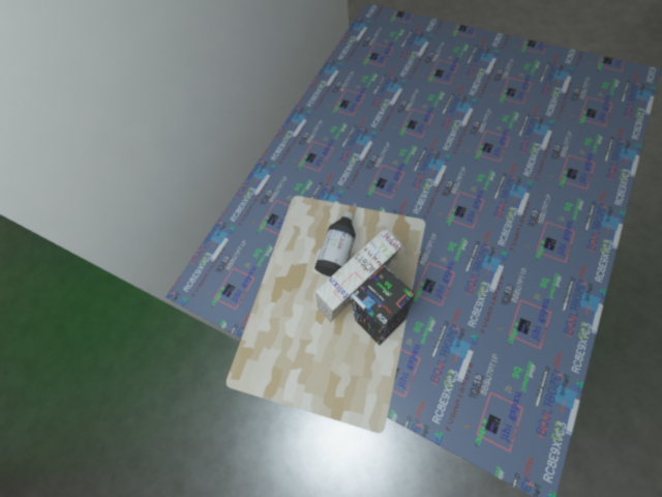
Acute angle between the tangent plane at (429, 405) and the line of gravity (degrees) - 90 degrees
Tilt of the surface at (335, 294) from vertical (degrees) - 80 degrees
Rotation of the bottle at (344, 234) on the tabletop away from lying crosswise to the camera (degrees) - 72 degrees
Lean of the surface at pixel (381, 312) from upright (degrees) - 90 degrees
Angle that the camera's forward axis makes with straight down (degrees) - 25 degrees
